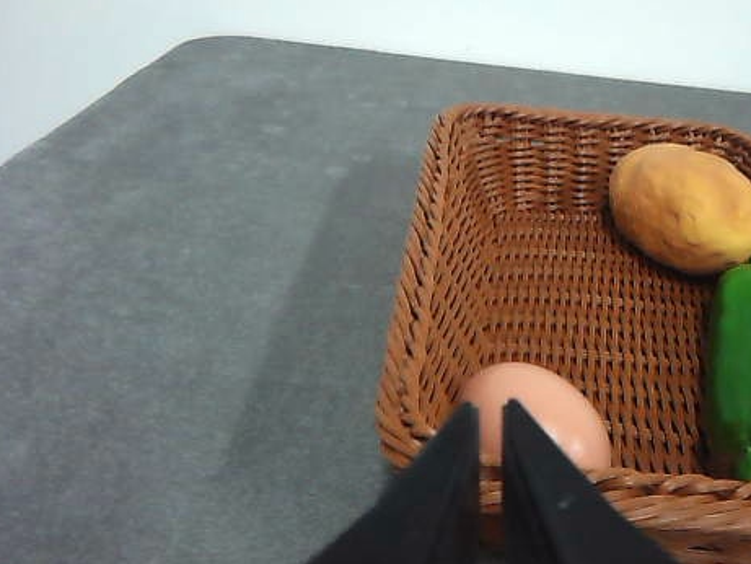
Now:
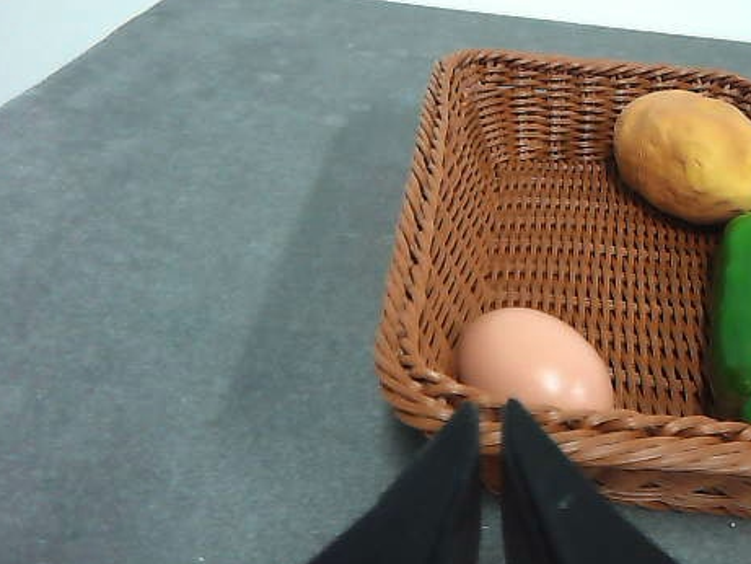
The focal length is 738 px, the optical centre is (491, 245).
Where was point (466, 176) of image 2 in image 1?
[465, 229]
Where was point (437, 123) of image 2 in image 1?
[437, 177]
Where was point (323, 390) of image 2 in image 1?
[323, 444]
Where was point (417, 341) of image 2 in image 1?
[418, 398]
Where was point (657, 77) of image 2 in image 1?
[651, 130]
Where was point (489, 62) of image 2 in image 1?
[487, 116]
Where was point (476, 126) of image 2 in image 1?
[474, 178]
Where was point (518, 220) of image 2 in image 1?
[516, 271]
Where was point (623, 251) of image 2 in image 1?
[619, 302]
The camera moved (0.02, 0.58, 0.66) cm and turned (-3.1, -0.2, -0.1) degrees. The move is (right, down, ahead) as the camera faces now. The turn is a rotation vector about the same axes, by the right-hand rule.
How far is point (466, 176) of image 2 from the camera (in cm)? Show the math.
Match in image 1: (465, 229)
Lens distortion: small
Without the rotation = (465, 229) rotated by (3.1, 0.2, 0.1) degrees = (468, 189)
Parallax in y = 189 - 176 = 13 px
Pixels from centre = 189 - 245 = -56 px
Depth = (focal length × move down - pixels from centre × move ahead) / parallax = (738 × 0.58 - (-56) × 0.66) / 13 = (428.04 - (-36.96)) / 13 = 465 / 13 = 35.8 cm
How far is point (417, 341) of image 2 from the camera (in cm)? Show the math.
Match in image 1: (418, 398)
Lens distortion: small
Without the rotation = (418, 398) rotated by (3.1, 0.2, 0.1) degrees = (421, 357)
Parallax in y = 357 - 341 = 16 px
Pixels from centre = 357 - 245 = 112 px
Depth = (focal length × move down - pixels from centre × move ahead) / parallax = (738 × 0.58 - 112 × 0.66) / 16 = (428.04 - 73.92) / 16 = 354.12 / 16 = 22.1 cm
